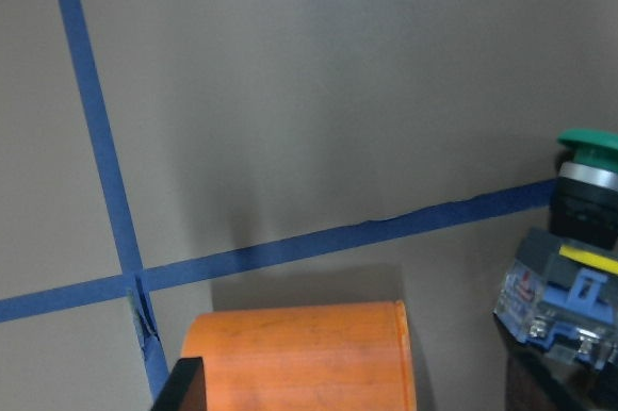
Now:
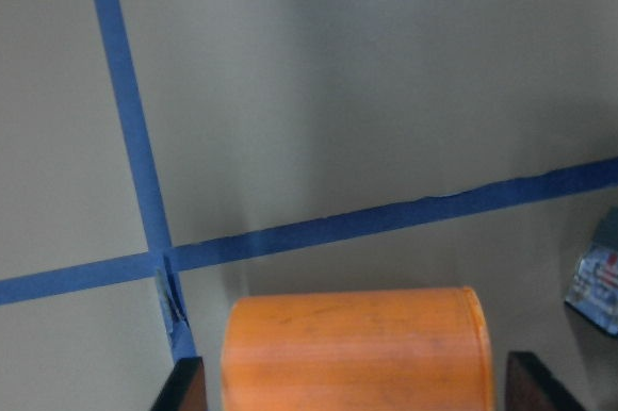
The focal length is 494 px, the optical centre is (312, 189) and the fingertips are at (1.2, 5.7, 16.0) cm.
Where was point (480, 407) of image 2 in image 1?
[402, 406]
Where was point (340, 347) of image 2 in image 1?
[282, 355]
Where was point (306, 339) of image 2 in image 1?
[252, 349]
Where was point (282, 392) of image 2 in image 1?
[231, 396]
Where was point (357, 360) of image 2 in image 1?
[296, 367]
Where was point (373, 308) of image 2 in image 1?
[313, 320]
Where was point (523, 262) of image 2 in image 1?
[457, 278]
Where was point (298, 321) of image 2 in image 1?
[247, 333]
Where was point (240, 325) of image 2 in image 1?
[196, 338]
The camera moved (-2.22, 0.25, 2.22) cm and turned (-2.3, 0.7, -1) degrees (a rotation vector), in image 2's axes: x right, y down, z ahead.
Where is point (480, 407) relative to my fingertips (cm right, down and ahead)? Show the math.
Same point in image 1: (402, 406)
Lens distortion: small
Corrected for the turn = (402, 406) rotated by (2.3, -0.7, 1) degrees = (391, 384)
Parallax in x = 391 - 480 = -89 px
Pixels from centre = 391 - 312 = 79 px
Depth = (focal length · move right - pixels from centre · move ahead) / parallax = (494 · (-2.22) - 79 · 2.22) / (-89) = (-1096.68 - 175.38) / (-89) = -1272.06 / (-89) = 14.3 cm
Right of the camera = (x - centre x) · depth / focal length = (480 - 312) · 14.3 / 494 = 4.9 cm
Down from the camera = (y - centre y) · depth / focal length = (407 - 189) · 14.3 / 494 = 6.3 cm
From the fingertips = (right, down, depth) - fingertips = (4.9, 6.3, 14.3) - (1.2, 5.7, 16.0) = (3.7, 0.6, -1.7) cm
If I closed now, would that point be between the fingertips? maybe
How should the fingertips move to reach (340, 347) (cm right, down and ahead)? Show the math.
Same point in image 1: (282, 355)
Lens distortion: small
Corrected for the turn = (282, 355) rotated by (2.3, -0.7, 1) degrees = (274, 333)
Parallax in x = 274 - 340 = -66 px
Pixels from centre = 274 - 312 = -38 px
Depth = (focal length · move right - pixels from centre · move ahead) / parallax = (494 · (-2.22) - (-38) · 2.22) / (-66) = (-1096.68 - (-84.36)) / (-66) = -1012.32 / (-66) = 15.3 cm
Right of the camera = (x - centre x) · depth / focal length = (340 - 312) · 15.3 / 494 = 0.9 cm
Down from the camera = (y - centre y) · depth / focal length = (347 - 189) · 15.3 / 494 = 4.9 cm
From the fingertips = (right, down, depth) - fingertips = (0.9, 4.9, 15.3) - (1.2, 5.7, 16.0) = (-0.3, -0.8, -0.7) cm
If I closed now, would that point be between the fingertips? yes
